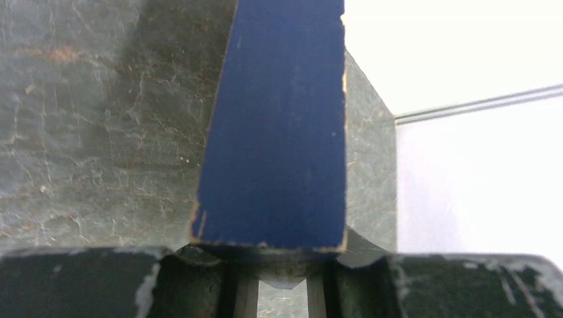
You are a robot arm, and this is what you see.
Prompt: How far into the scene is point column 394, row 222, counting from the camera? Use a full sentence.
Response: Relative to the camera, point column 394, row 222 sits at a depth of 83.7 centimeters.

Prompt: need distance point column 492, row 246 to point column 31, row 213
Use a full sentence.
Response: The straight-line distance between point column 492, row 246 and point column 31, row 213 is 88.9 centimeters.

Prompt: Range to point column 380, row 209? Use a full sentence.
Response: From the lens, point column 380, row 209 is about 75.1 centimeters away.

